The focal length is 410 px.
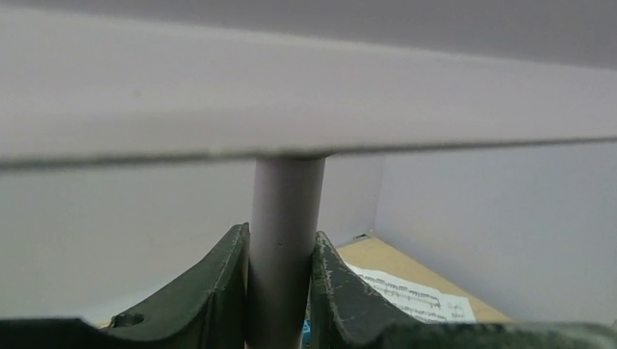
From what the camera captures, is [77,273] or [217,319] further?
[77,273]

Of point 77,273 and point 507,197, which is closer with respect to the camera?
point 77,273

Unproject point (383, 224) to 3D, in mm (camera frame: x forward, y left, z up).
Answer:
(961, -173, -115)

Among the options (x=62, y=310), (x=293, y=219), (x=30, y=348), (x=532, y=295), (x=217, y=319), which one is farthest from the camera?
(x=532, y=295)

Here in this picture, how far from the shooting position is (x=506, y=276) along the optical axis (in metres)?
0.742

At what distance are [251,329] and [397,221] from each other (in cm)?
83.5

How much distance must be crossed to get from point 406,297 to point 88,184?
52.2 cm

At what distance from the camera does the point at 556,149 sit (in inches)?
25.27

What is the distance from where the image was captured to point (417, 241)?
892mm

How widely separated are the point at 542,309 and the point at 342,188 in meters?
0.421

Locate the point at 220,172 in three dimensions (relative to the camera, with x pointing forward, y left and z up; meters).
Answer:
(0.686, 0.146, 0.003)

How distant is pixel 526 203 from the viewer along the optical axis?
694 millimetres

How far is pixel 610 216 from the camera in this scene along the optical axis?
600mm

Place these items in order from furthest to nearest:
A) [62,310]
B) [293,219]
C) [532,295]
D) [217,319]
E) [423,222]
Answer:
[423,222], [532,295], [62,310], [293,219], [217,319]

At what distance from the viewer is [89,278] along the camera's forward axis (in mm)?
606

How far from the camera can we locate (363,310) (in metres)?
0.079

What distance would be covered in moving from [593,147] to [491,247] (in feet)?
0.807

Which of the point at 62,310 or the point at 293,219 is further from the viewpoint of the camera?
the point at 62,310

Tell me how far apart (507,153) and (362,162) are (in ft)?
0.970

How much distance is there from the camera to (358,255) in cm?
81.3

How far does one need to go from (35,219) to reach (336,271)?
1.868 feet

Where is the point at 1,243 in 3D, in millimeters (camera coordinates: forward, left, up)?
(520, 396, -89)

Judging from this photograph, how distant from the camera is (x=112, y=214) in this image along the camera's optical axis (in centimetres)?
59.5
